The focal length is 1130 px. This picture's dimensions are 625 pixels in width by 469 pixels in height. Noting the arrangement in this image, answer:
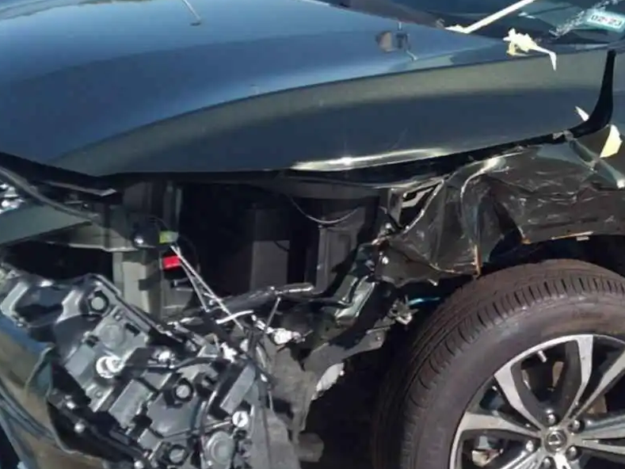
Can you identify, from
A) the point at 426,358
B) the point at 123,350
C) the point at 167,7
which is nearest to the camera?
the point at 123,350

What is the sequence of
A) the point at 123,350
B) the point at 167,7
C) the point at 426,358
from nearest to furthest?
the point at 123,350
the point at 426,358
the point at 167,7

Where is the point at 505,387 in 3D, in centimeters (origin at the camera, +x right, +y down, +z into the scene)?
(46, 36, 263)

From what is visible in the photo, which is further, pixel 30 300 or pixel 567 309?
pixel 567 309

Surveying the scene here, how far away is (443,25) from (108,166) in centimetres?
113

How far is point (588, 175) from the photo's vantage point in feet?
8.47

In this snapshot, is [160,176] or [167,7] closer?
[160,176]

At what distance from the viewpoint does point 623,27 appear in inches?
115

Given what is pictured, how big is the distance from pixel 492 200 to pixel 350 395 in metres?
0.69

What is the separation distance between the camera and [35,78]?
2.75 meters

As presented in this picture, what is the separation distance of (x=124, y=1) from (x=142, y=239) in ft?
4.07

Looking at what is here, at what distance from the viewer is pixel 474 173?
248 cm

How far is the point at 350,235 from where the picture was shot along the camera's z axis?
2476 millimetres

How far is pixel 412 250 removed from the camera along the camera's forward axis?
2.45 m

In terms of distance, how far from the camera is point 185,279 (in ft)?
8.16

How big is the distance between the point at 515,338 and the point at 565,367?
21 cm

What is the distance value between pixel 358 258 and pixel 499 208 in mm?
357

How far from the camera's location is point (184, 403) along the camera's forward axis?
7.10ft

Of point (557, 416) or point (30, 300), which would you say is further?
point (557, 416)

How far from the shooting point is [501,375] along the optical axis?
103 inches

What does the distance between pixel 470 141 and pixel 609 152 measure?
1.23 feet

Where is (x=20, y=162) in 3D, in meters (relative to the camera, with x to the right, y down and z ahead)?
(-0.60, -0.15, 2.50)

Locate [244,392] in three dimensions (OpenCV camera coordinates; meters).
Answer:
(-0.13, 0.30, 2.20)
